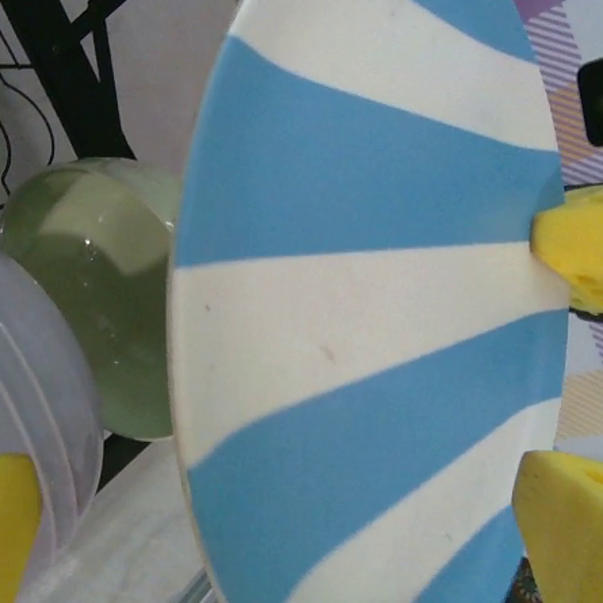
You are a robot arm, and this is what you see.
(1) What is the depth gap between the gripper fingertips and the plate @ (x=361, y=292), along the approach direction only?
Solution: About 3.3 cm.
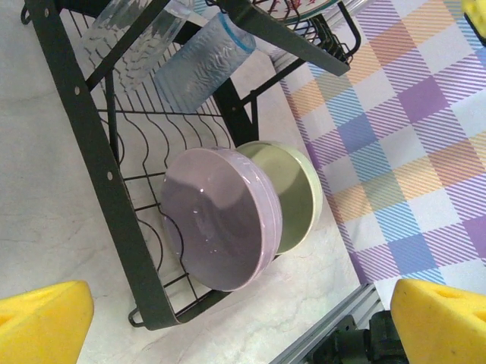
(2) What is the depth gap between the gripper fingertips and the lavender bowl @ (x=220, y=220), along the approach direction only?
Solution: About 25.1 cm.
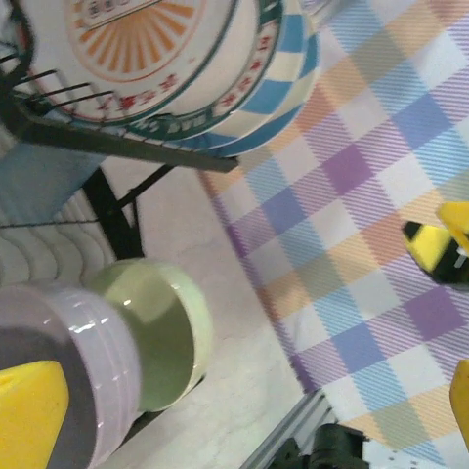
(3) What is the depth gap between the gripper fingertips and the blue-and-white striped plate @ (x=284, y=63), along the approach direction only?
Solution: About 32.2 cm.
